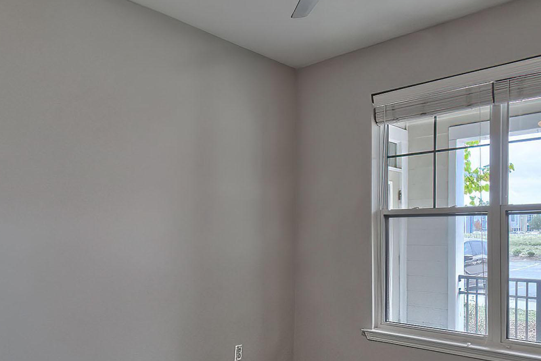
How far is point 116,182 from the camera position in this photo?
2763mm

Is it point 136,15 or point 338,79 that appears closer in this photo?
point 136,15

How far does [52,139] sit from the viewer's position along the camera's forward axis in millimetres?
2558

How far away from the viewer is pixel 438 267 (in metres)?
3.00

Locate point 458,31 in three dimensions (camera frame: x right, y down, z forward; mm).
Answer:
(1181, -922, 2931)

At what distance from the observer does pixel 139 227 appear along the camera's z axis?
9.29ft

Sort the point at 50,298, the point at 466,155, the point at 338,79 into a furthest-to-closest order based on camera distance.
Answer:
1. the point at 338,79
2. the point at 466,155
3. the point at 50,298

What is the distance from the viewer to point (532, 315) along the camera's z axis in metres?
2.49

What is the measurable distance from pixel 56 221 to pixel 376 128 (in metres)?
2.12

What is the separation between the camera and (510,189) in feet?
8.72

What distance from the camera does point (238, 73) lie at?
3499 millimetres

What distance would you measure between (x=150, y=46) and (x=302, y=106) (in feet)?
4.28

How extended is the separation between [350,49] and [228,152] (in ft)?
3.81

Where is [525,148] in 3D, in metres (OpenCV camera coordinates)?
(1.50, -0.19, 2.63)

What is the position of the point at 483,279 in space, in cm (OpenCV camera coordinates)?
(132, 61, 271)

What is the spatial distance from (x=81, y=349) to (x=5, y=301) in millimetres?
454

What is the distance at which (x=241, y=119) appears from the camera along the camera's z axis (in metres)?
3.48

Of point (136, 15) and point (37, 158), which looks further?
point (136, 15)

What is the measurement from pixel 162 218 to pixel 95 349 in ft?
2.74

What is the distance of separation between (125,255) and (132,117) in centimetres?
80

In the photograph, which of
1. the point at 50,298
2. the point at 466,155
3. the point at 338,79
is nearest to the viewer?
the point at 50,298

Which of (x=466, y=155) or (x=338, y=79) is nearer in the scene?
(x=466, y=155)

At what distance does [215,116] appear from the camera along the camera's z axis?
3.31m
